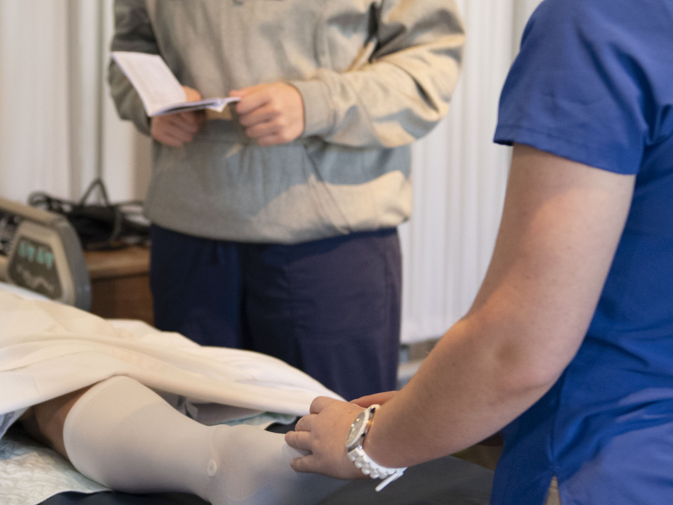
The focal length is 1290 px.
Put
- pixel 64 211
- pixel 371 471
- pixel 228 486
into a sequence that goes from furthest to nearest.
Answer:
pixel 64 211
pixel 228 486
pixel 371 471

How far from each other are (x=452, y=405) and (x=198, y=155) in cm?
128

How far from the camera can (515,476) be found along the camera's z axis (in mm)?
1098

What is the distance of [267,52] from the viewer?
7.24 ft

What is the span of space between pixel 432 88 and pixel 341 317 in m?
0.42

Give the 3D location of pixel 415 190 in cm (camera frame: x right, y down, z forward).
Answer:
(22, -18, 368)

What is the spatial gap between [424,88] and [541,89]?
124 cm

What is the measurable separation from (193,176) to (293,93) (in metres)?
0.30

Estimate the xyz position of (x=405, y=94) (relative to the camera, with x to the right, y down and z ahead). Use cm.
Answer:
(11, -26, 216)

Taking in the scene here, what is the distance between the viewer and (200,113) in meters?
2.24

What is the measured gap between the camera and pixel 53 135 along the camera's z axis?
3.27 m

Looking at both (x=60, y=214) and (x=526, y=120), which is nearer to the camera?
(x=526, y=120)

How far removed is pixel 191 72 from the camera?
2.29 meters

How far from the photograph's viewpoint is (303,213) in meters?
2.18

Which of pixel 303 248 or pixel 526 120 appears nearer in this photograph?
pixel 526 120

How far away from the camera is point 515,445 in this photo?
1109 mm

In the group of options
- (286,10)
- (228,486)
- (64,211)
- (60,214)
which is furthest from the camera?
(64,211)

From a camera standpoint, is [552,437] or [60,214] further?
[60,214]

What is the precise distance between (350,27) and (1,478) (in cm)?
101

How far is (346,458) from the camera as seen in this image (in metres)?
1.22

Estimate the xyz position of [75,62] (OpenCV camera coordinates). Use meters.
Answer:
(-0.67, -0.49, 3.27)

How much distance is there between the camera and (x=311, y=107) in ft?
6.79

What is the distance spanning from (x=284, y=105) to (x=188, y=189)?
1.02 ft
